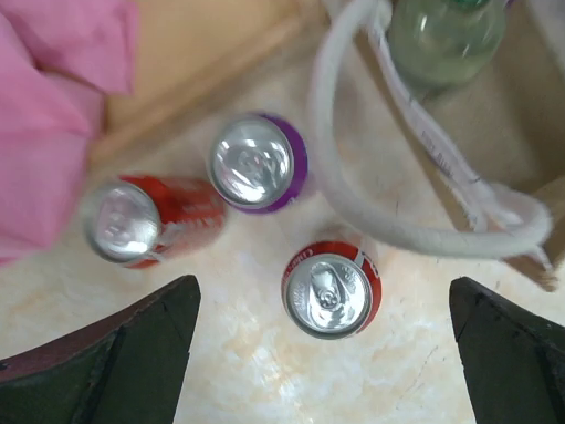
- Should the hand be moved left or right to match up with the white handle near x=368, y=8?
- Right
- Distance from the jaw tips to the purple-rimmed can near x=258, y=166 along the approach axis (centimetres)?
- 12.0 centimetres
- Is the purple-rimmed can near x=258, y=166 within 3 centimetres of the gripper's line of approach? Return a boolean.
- False
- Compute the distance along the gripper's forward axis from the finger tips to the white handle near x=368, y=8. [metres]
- 0.128 metres
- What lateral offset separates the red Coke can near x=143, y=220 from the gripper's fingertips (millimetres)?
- Left 116 millimetres
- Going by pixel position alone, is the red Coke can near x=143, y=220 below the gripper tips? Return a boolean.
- False
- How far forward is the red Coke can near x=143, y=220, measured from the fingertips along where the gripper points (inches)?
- 4.0 inches
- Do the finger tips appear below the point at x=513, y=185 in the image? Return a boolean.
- True
